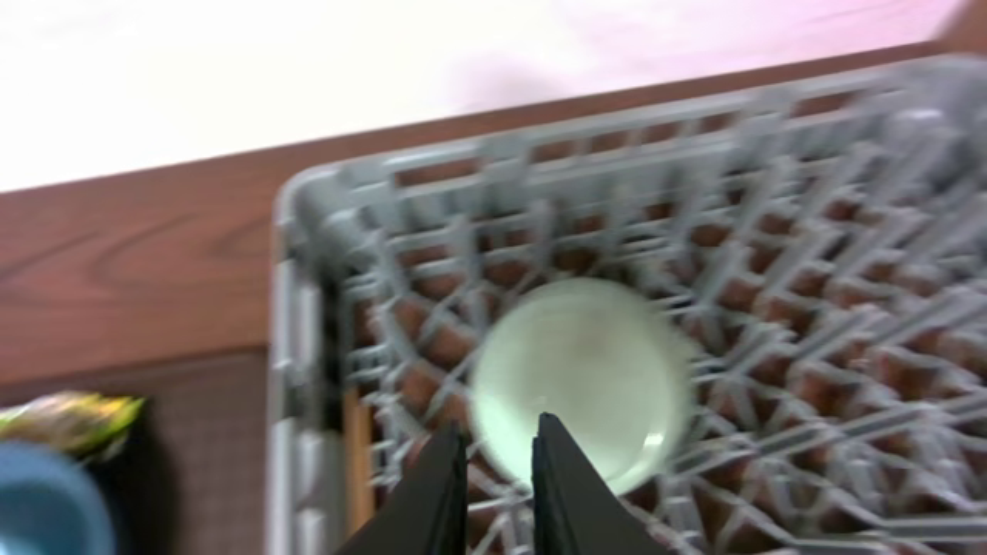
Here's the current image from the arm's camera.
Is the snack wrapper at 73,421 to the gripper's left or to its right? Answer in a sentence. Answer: To line up with the snack wrapper at 73,421, the gripper must shift left.
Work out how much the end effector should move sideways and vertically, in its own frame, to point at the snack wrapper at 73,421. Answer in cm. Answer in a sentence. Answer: Aligning the claw with the snack wrapper at 73,421 in the end effector's frame takes 29.6 cm to the left and 16.9 cm down.
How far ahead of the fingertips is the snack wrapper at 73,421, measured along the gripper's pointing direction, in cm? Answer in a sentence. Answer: The fingertips would come level with the snack wrapper at 73,421 after a forward move of 20.2 cm.
